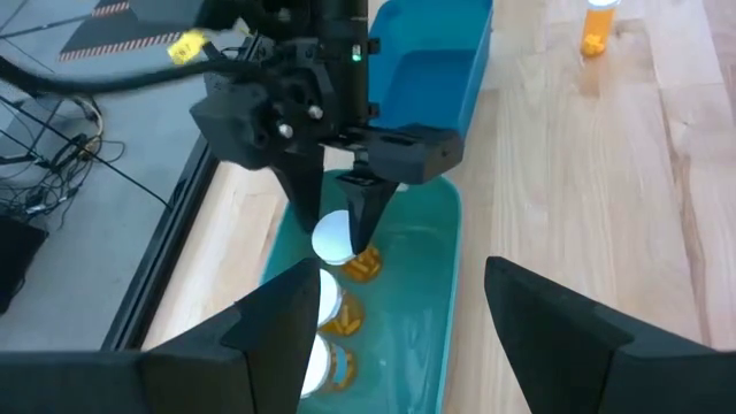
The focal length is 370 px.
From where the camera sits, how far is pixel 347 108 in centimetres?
22.4

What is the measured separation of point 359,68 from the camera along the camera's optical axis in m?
0.221

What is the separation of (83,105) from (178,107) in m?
0.823

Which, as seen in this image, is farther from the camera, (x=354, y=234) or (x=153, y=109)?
(x=153, y=109)

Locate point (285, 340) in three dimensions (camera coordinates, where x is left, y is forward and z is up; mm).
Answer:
(18, 77, -27)

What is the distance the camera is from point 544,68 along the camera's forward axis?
391mm

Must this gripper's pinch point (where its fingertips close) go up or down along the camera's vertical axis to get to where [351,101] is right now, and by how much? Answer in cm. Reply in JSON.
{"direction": "up", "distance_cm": 8.5}

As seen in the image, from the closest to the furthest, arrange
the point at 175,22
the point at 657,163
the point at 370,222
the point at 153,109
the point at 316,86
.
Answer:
the point at 175,22 < the point at 316,86 < the point at 370,222 < the point at 657,163 < the point at 153,109

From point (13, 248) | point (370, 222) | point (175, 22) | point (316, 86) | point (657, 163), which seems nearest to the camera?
point (175, 22)

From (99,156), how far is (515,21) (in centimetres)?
249.2

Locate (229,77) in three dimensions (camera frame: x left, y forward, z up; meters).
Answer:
(0.077, 0.201, 0.072)

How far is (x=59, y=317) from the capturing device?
1686mm

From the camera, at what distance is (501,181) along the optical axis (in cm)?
34.7

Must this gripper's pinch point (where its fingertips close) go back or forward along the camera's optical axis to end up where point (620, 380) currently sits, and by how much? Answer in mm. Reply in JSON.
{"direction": "back", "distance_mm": 53}

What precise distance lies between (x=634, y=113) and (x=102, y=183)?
244.3 cm

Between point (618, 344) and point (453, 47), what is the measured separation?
445 mm

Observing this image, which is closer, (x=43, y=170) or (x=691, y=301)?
(x=691, y=301)

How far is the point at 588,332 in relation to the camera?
2.50 inches

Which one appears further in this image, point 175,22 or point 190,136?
point 190,136

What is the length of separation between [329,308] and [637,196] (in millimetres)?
264

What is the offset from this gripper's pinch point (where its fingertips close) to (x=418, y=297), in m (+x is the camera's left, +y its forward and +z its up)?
(-0.030, 0.212, -0.056)

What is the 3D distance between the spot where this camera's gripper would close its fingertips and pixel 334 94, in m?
0.137

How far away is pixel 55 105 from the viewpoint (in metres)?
2.456

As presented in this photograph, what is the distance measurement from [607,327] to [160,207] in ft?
6.722

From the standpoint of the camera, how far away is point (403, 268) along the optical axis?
0.337 metres

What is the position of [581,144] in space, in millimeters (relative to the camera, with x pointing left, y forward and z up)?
(-192, 338, 61)

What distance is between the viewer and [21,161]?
229.1cm
